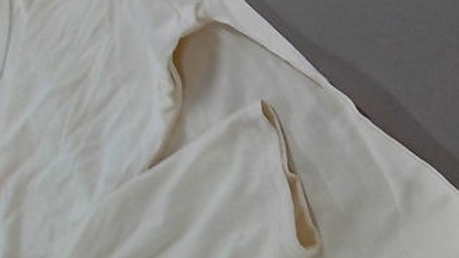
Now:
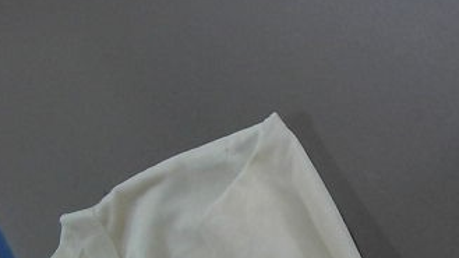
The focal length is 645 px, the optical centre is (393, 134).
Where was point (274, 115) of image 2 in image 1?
out of view
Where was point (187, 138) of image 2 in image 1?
out of view
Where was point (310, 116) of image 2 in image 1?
out of view
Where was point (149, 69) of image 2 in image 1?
out of view
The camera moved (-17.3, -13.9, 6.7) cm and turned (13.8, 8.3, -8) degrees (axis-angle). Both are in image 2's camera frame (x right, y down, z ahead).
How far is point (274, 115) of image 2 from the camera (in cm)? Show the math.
Match in image 1: out of view, so can't triangulate
Estimated depth ≈ 34.4 cm
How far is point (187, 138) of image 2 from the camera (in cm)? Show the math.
Match in image 1: out of view, so can't triangulate
Estimated depth ≈ 36.3 cm
